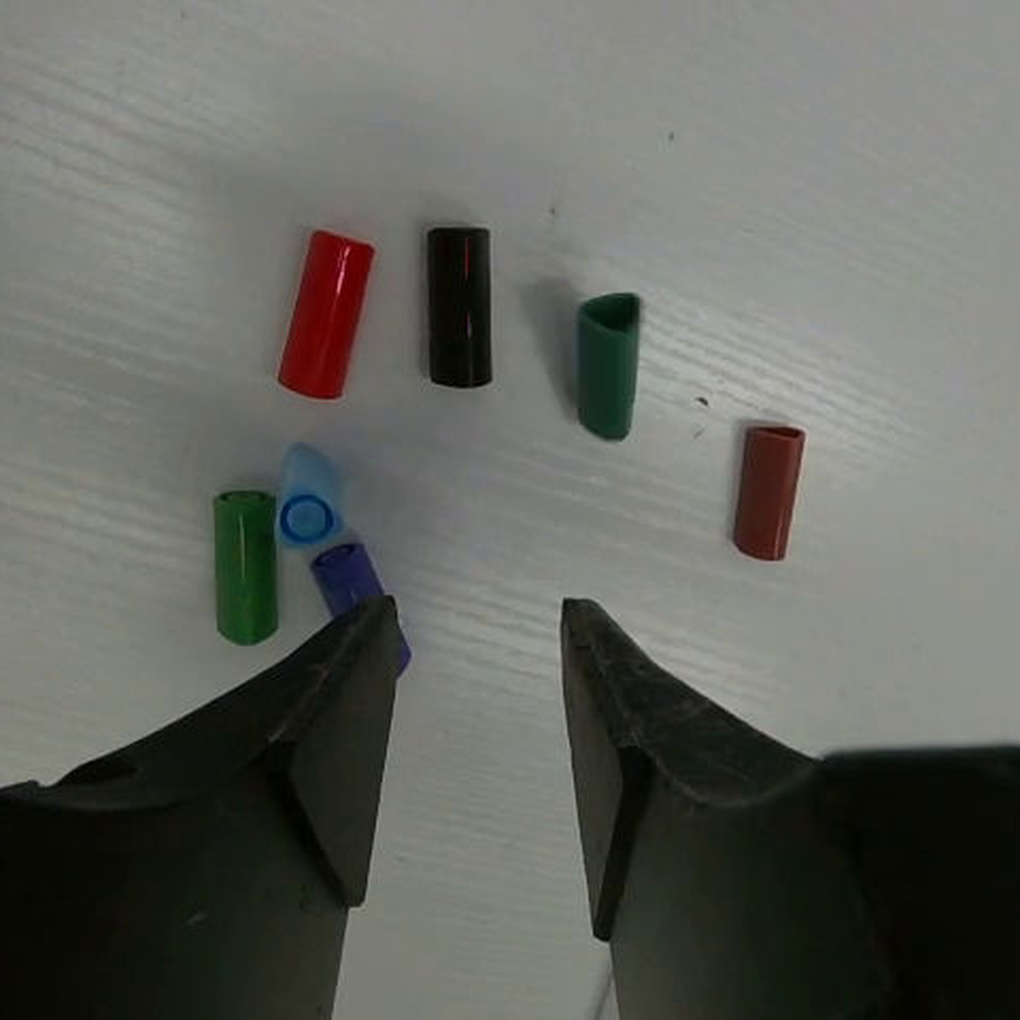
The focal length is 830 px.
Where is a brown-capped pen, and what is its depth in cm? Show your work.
Location: (774, 447)
Edge pixels: (758, 556), (776, 426)
Apparent size = √((776 − 758)² + (556 − 426)²) = 131 px
True size ≈ 3.1 cm
Distance from the camera = focal length × true size / apparent size = 830 × 3.1 / 131 = 19.6 cm
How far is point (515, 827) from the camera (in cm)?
21.2
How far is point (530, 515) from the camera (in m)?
0.186
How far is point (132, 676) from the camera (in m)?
0.176
